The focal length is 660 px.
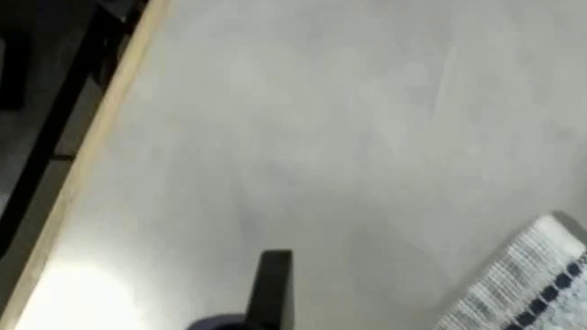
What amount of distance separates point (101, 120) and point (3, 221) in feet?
0.214

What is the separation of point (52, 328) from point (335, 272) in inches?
5.20

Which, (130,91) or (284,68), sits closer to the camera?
(284,68)

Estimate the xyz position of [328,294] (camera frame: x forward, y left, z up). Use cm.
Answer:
(24.8, -1.4, -4.9)

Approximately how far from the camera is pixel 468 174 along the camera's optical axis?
230 millimetres

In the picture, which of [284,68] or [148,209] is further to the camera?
[148,209]

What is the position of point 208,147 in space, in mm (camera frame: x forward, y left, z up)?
(268, 33, 7)

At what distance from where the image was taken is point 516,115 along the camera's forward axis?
22.4 centimetres

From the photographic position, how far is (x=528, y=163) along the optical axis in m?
0.222

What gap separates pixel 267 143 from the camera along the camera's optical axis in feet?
0.849

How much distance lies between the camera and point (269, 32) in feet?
0.852

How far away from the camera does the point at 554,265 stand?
0.715 ft

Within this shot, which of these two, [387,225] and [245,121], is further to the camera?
[245,121]

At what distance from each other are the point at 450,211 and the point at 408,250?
2.1cm

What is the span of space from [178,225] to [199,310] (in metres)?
0.036

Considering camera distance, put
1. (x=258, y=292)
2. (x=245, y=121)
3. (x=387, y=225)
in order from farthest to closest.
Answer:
(x=245, y=121) > (x=387, y=225) > (x=258, y=292)

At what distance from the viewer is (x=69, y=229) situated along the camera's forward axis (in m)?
0.291

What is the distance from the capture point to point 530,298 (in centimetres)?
22.0

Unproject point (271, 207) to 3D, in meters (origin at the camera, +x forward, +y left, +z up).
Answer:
(0.257, 0.008, -0.017)

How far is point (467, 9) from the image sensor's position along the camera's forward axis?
9.12 inches

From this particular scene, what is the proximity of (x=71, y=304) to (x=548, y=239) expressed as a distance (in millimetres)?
199

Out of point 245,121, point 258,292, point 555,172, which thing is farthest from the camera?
point 245,121
